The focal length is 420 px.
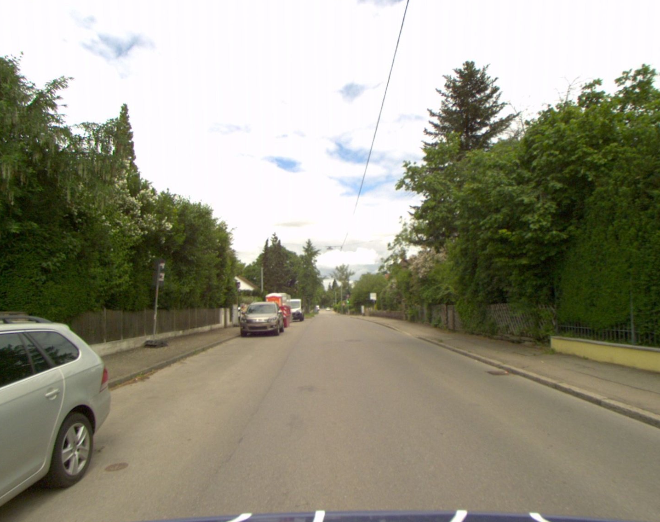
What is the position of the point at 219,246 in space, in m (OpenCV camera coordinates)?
(-5.88, -0.68, 22.10)

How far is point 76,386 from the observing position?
12.4 feet

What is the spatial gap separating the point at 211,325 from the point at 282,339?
5.44m

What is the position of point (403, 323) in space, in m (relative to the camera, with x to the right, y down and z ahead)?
(4.85, 4.25, 27.87)

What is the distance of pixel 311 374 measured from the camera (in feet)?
30.4

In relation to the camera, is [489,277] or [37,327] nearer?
[37,327]

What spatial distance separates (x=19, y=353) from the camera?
10.9 feet

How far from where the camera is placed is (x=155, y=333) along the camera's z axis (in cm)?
1457

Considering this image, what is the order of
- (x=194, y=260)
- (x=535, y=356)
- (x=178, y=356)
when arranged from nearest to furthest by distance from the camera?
(x=535, y=356) → (x=178, y=356) → (x=194, y=260)

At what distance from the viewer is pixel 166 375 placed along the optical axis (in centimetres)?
962

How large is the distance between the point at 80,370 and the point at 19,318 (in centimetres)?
539

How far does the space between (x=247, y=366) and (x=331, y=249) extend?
24788 mm

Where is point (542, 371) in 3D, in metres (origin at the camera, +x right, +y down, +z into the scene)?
(4.50, 2.37, 8.83)

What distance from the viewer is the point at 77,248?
921 centimetres

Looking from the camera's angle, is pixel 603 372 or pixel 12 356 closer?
pixel 12 356

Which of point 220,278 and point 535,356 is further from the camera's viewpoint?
point 220,278

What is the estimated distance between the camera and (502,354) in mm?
11638

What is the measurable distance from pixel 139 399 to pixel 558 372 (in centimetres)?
839

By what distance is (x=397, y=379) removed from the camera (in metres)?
8.47

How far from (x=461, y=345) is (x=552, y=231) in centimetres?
521

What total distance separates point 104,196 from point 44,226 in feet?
4.34

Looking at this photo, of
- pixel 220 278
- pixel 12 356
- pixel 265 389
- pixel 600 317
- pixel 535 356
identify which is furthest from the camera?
pixel 220 278

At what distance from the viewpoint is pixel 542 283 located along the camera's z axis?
11.5 meters
